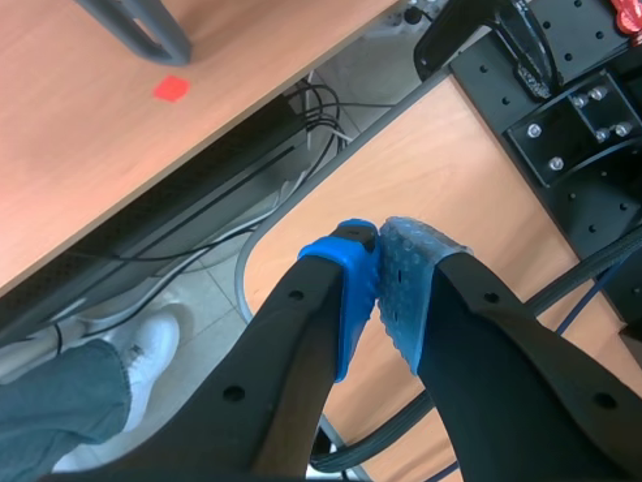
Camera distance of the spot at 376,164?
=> 39.7 cm.
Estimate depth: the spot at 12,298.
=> 59.0 cm.
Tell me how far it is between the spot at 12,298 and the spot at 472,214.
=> 51.6 cm.
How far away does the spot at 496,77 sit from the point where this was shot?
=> 38.6 cm.
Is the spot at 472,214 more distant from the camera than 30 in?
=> No.
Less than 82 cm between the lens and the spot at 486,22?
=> Yes.
